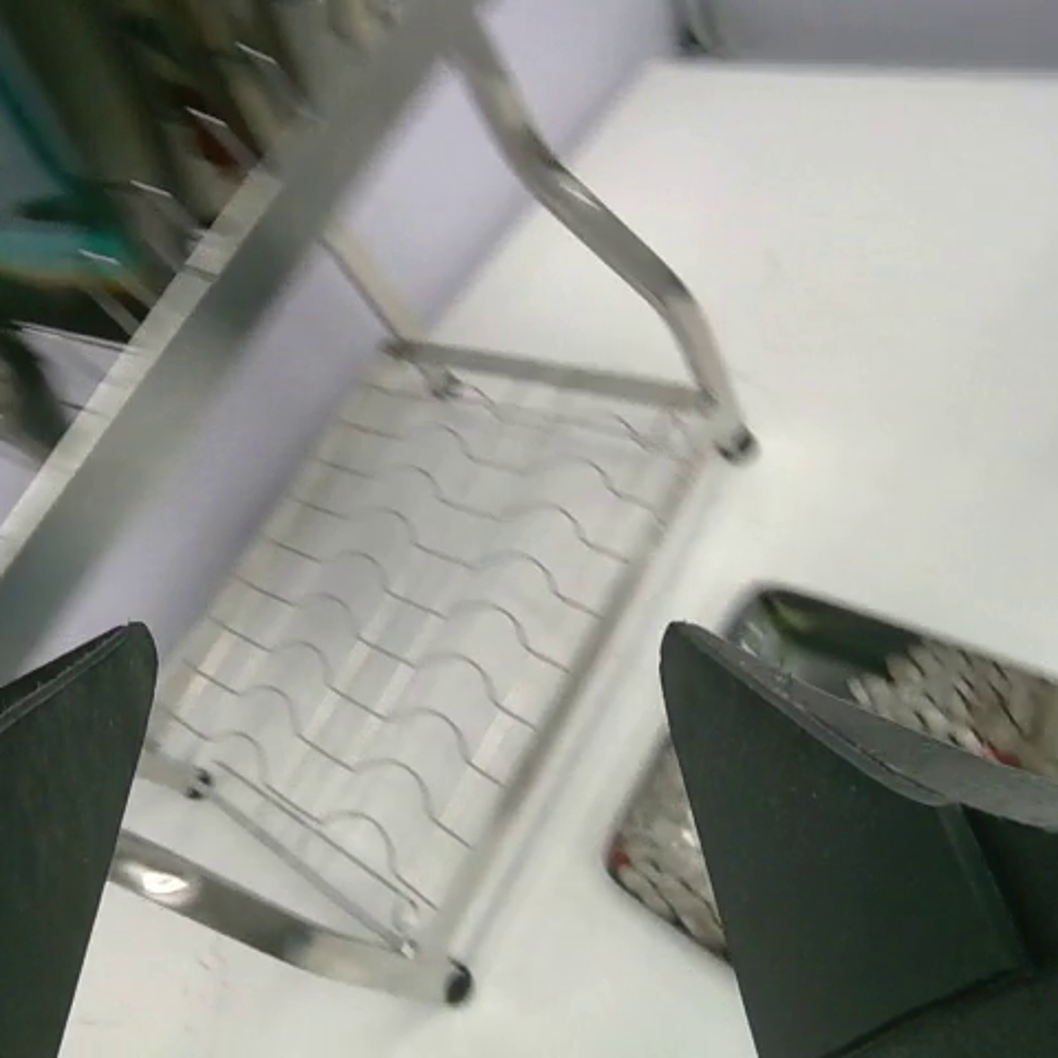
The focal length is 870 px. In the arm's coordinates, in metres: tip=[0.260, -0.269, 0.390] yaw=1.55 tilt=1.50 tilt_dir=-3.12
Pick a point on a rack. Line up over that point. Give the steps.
Rack: at (369, 699)
Spot straight below the gripper: (802, 961)
Gap right in the picture ≈ -0.220 m
Gap up in the picture ≈ 0.165 m
Picture right, in the arm's axes = (cos(yaw), sin(yaw)) = (cos(1.55), sin(1.55)) = (0.021, 1.000)
Picture up, in the arm's axes = (-sin(yaw), cos(yaw)) = (-1.000, 0.021)
Move = gap right · picture right + gap up · picture up = -0.220 · (0.021, 1.000) + 0.165 · (-1.000, 0.021) = (-0.170, -0.217) m
Target = tip + move = (0.260, -0.269) + (-0.170, -0.217) = (0.090, -0.486) m
Length of the move = √((-0.170)² + (-0.217)²) = 0.276 m
Lined up before the move (within 0.02 m)? 0.276 ≥ 0.02, so no
